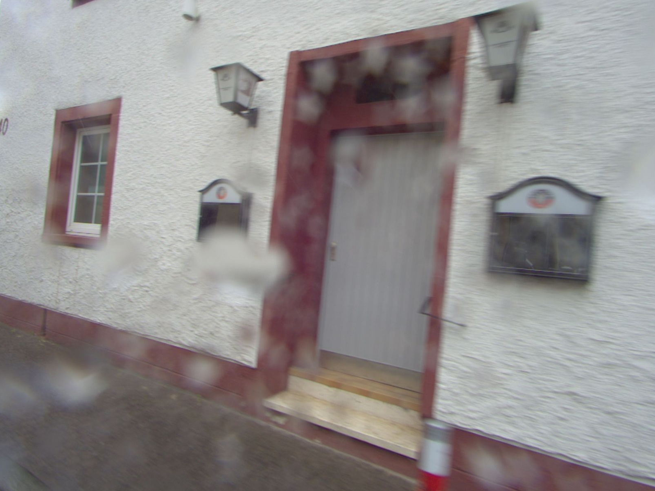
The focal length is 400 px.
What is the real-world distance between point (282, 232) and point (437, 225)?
4.01ft

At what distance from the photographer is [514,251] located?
93.8 inches

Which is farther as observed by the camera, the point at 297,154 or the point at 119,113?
the point at 119,113

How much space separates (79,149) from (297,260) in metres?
3.61

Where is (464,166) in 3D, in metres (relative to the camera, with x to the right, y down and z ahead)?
(0.86, -0.47, 2.56)

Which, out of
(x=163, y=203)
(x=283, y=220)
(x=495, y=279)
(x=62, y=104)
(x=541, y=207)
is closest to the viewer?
(x=541, y=207)

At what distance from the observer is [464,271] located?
2521 mm

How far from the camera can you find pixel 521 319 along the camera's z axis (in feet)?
7.62

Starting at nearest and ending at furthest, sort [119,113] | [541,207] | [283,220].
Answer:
[541,207], [283,220], [119,113]

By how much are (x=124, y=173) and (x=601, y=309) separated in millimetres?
4287

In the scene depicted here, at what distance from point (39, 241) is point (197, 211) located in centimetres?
276

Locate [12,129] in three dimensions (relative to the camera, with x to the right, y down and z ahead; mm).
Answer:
(-4309, -1531, 5509)

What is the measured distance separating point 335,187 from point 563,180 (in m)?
1.81

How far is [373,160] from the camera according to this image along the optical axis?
3475 millimetres

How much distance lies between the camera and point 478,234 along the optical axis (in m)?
2.50

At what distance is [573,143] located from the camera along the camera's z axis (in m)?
2.24

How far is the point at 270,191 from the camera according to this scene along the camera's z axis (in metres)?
3.27

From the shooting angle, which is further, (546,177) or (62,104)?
(62,104)

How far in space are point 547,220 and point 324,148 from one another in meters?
1.87

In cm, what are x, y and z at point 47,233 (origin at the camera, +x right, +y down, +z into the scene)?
(-346, -14, 494)

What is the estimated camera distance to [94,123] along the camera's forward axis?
15.6 ft

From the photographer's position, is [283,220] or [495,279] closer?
[495,279]

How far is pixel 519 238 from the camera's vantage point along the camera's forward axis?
7.71ft
